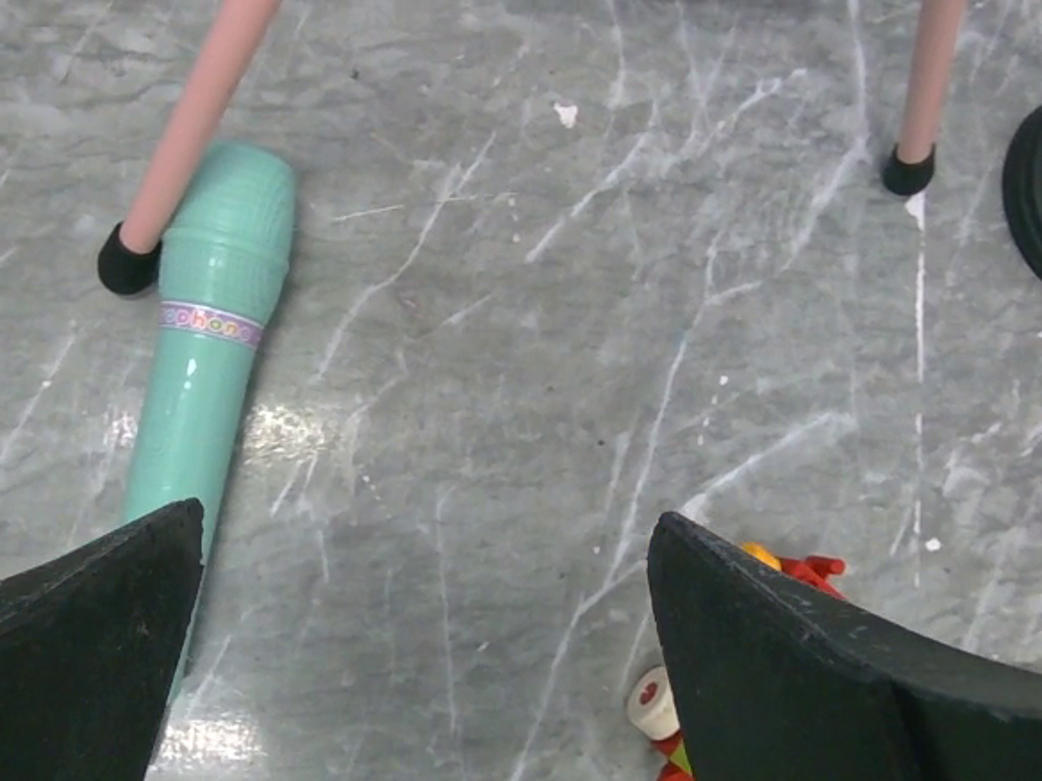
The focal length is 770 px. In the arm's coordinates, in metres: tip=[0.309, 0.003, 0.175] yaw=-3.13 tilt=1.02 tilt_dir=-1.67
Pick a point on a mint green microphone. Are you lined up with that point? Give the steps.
Mint green microphone: pixel (227, 239)
Going straight down, the gripper lands at: (364, 525)
Offset right in the picture: about -0.053 m
Offset up in the picture: about 0.097 m
Picture right, in the arm's axes = (cos(yaw), sin(yaw)) = (cos(-3.13), sin(-3.13)) = (-1.000, -0.012)
Picture up, in the arm's axes = (-sin(yaw), cos(yaw)) = (0.012, -1.000)
Move = offset right * picture right + offset up * picture up = -0.053 * (-1.000, -0.012) + 0.097 * (0.012, -1.000) = (0.054, -0.096) m
Goal = tip + move = (0.309, 0.003) + (0.054, -0.096) = (0.363, -0.093) m
Length of the move = sqrt(0.054^2 + (-0.096)^2) = 0.110 m
Lined up (within 0.02 m)? 0.110 >= 0.02, so no
